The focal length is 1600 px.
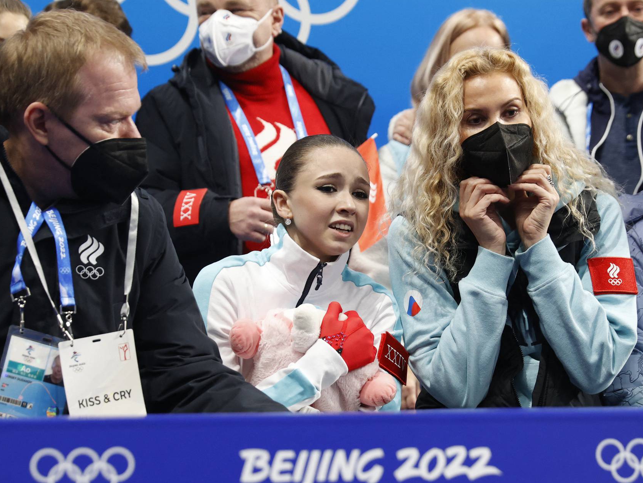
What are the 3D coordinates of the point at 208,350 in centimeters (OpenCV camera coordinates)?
(-28, 27, 398)

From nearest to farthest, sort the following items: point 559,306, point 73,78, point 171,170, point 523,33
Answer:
point 73,78, point 559,306, point 171,170, point 523,33

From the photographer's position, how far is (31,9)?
26.3 feet

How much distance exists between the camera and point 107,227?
152 inches

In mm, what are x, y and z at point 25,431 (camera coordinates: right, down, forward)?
(-394, 252, 2126)

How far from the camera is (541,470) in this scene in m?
2.23

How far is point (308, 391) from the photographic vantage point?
399 cm

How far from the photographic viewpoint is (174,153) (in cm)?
652

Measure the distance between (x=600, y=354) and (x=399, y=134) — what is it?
113 inches

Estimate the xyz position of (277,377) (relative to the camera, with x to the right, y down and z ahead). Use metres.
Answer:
(-0.11, 0.35, 4.11)

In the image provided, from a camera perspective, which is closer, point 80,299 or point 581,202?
point 80,299

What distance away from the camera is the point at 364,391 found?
167 inches

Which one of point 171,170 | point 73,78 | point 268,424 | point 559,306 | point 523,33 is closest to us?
point 268,424

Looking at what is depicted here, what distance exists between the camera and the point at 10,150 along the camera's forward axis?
374cm

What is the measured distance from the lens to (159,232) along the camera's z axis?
4.10 meters

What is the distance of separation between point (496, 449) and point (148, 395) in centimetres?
181

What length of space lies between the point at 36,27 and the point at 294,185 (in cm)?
157

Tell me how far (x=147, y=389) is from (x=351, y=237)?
1149 mm

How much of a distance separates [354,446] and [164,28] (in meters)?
6.26

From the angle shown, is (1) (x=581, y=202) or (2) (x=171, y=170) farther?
(2) (x=171, y=170)

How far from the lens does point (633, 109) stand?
7.10 metres

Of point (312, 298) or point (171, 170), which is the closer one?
point (312, 298)

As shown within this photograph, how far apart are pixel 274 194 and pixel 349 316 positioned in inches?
37.6
